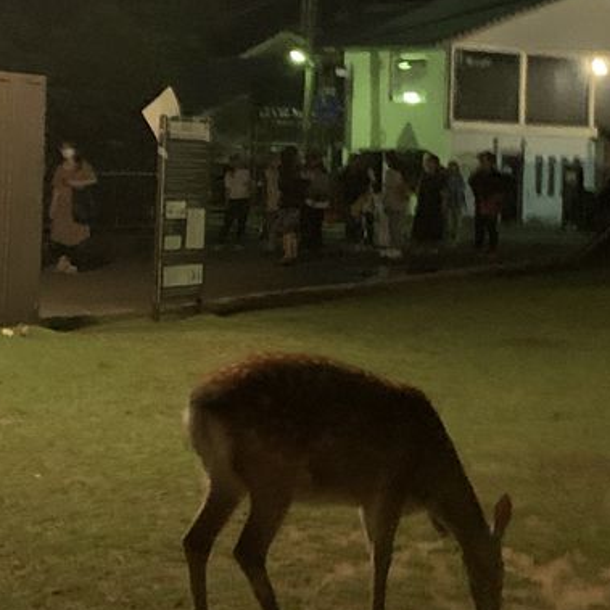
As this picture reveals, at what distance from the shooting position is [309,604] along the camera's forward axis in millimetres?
7568

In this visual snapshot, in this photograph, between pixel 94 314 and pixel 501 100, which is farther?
pixel 501 100

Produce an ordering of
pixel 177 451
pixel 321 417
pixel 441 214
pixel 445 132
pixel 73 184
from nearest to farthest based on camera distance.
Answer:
pixel 321 417, pixel 177 451, pixel 73 184, pixel 441 214, pixel 445 132

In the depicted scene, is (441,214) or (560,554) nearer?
(560,554)

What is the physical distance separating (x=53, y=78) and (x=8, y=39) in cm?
117

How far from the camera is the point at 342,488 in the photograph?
676 centimetres

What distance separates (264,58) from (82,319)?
34794 mm

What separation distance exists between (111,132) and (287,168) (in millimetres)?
10920

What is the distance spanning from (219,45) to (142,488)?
176 feet

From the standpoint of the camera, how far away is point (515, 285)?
2331cm

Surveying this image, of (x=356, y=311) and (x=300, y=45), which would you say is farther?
(x=300, y=45)

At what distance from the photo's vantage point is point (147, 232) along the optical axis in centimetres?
3354

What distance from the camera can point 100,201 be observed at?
33.6 m

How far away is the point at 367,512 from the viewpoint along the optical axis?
272 inches

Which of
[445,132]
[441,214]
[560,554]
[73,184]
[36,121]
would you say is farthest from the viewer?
[445,132]

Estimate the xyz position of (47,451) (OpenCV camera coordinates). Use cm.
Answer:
(-156, 89, 1086)

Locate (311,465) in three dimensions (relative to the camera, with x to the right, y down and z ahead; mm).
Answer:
(24, 597, 6680)

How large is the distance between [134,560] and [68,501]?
4.41ft

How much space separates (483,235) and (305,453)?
2282cm

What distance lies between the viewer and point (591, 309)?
801 inches

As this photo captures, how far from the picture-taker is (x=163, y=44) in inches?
1488

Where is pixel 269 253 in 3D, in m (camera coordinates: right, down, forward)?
(-0.56, -0.81, 28.34)

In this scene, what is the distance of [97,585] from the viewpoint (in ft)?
25.5
